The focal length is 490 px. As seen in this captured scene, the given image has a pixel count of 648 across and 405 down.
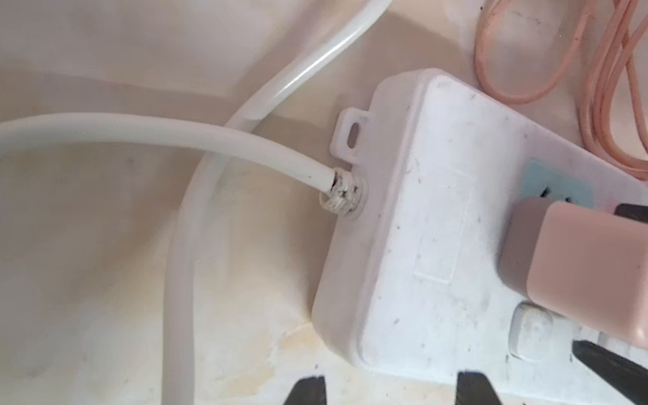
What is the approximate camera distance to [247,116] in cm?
13.6

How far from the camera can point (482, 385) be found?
0.091 meters

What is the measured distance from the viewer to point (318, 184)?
13.5cm

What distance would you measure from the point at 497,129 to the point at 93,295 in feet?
0.376

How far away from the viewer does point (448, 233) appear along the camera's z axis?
0.137 meters

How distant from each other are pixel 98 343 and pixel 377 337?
0.068m

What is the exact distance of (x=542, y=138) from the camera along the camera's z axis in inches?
5.89

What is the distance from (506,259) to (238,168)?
8.1cm

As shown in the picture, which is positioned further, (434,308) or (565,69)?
(565,69)

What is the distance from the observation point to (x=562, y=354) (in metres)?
0.159

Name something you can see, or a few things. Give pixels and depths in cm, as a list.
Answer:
- peach-pink plug [613, 269]: 11.2 cm

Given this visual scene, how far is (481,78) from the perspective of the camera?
172mm

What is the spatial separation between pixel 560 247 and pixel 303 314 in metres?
0.076

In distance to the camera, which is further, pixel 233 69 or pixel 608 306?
pixel 233 69

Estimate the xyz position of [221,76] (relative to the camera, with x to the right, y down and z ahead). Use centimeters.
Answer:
(-2.8, -3.3, 13.8)

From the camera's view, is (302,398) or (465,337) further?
(465,337)

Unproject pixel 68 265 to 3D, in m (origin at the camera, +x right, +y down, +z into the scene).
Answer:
(-0.059, 0.013, 0.129)

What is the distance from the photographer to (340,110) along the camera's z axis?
0.500 feet
